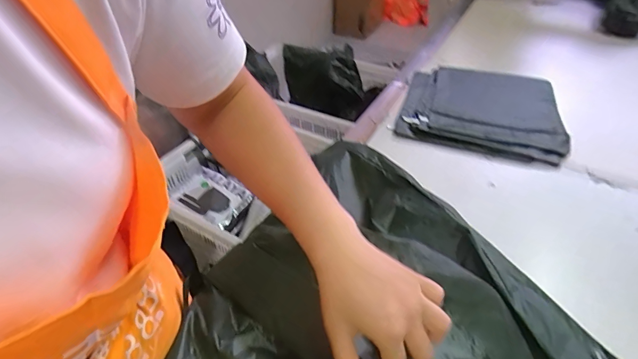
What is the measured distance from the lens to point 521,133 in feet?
2.478

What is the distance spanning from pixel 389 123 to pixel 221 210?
2.384 feet

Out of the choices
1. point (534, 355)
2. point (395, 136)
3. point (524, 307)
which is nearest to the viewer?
point (534, 355)

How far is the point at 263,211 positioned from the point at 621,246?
96.9cm

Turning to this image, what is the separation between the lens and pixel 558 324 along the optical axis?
0.451 meters

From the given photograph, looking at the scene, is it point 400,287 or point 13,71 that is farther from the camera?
point 400,287

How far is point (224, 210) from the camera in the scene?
4.234 feet

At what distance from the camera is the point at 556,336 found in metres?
0.439

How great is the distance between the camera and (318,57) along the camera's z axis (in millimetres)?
1856

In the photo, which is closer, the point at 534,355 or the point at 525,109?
the point at 534,355

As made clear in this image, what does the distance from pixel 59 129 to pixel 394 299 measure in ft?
0.827

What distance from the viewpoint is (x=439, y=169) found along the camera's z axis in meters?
0.675

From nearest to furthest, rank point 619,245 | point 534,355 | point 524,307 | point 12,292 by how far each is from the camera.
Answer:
point 12,292, point 534,355, point 524,307, point 619,245

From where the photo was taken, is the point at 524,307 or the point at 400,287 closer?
the point at 400,287

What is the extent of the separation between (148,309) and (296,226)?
16.1 cm

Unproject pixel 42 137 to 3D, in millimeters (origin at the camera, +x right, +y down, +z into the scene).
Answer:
(-124, -19, 169)

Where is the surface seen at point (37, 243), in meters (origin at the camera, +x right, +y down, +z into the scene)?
(-0.136, 0.031, 0.181)

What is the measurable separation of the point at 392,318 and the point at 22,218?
0.245 m

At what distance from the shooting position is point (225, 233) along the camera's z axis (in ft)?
3.561

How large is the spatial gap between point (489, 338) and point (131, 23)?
1.494 feet

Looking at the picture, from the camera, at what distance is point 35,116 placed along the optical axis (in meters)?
0.165

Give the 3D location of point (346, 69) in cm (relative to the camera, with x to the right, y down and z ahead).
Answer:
(13.2, -53.0, 180.7)

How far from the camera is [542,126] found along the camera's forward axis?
29.63 inches
